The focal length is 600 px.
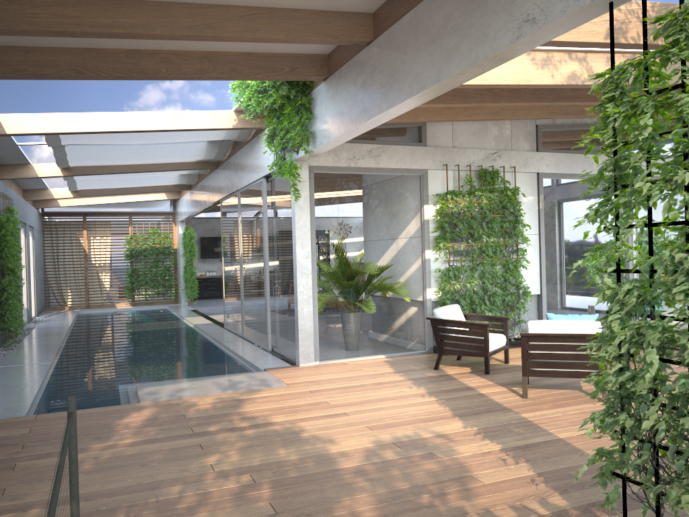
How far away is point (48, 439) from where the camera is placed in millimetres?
4910

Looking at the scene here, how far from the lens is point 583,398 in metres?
5.73

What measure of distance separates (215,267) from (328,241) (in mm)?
15201

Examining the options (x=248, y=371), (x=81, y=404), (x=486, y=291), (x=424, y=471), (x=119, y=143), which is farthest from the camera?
(x=119, y=143)

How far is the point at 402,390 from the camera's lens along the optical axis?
633cm

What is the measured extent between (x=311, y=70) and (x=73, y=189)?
10.6 meters

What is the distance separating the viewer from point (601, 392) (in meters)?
3.10

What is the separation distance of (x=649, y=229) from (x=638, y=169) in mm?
292

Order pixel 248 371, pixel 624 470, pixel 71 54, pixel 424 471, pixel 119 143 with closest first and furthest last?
1. pixel 624 470
2. pixel 424 471
3. pixel 71 54
4. pixel 248 371
5. pixel 119 143

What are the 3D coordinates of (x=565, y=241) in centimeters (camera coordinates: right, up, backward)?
(356, 28, -962)

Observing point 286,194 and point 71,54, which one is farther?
point 286,194

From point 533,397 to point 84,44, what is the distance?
214 inches

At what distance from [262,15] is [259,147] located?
4405 mm

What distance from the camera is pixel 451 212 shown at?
28.3 ft

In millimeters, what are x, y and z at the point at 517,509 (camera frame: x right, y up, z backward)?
(962, -1400, -3325)

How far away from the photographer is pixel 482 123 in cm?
900

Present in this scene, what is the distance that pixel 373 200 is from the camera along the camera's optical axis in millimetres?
8335

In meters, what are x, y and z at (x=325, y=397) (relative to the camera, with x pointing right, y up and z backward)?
(-0.20, -1.42, -6.10)

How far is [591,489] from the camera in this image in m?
3.58

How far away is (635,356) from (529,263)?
20.9 ft

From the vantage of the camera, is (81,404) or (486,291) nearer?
(81,404)

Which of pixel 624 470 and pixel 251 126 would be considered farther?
pixel 251 126

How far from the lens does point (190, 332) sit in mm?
12673
